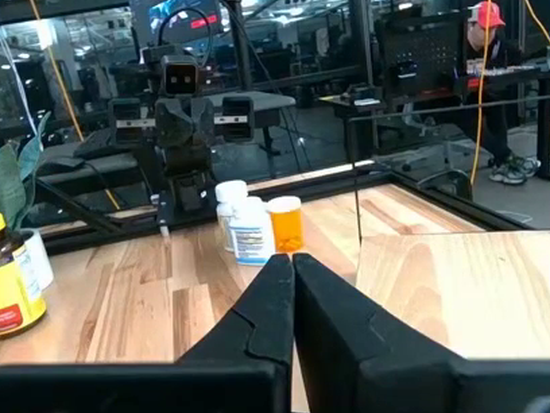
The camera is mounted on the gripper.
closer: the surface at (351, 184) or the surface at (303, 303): The surface at (303, 303)
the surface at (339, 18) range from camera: 3442 mm
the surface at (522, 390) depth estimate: 36 mm
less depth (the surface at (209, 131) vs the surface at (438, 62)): The surface at (209, 131)
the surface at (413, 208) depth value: 671 mm
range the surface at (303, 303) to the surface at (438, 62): 2533 mm
